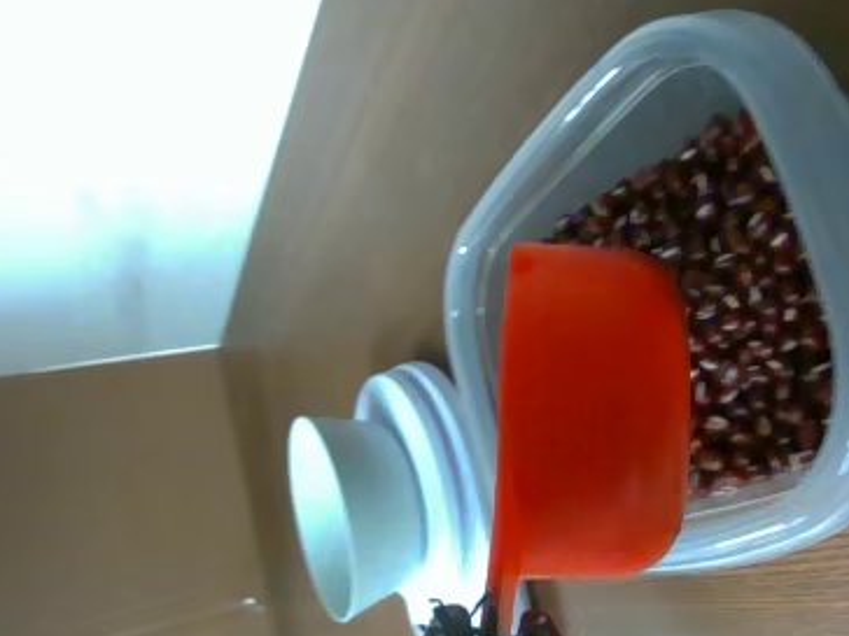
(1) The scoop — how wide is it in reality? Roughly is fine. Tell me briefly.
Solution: About 0.03 m.
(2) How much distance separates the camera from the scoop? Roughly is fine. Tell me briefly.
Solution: It's 0.11 m away.
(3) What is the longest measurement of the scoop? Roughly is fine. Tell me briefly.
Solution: I'd guess 0.05 m.
